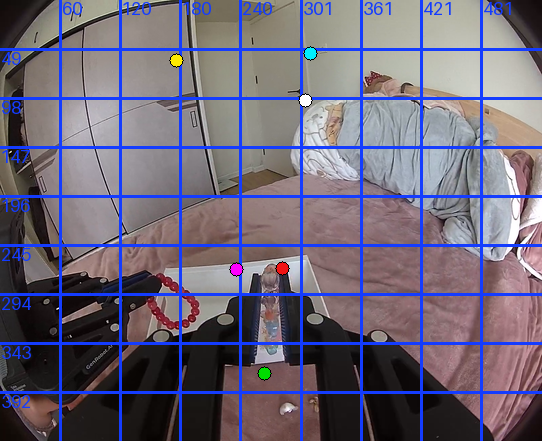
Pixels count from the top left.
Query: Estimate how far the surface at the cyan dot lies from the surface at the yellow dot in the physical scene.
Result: 113.2 centimeters
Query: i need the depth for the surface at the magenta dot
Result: 38.2 centimeters
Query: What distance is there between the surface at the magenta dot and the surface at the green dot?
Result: 19.9 centimeters
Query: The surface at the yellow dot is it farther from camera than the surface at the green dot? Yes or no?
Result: yes
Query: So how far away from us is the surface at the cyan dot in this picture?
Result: 134.0 centimeters
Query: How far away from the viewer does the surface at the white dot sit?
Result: 166.6 centimeters
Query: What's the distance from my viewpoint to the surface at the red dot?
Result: 39.2 centimeters
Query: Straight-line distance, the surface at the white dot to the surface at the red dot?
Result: 180.7 centimeters
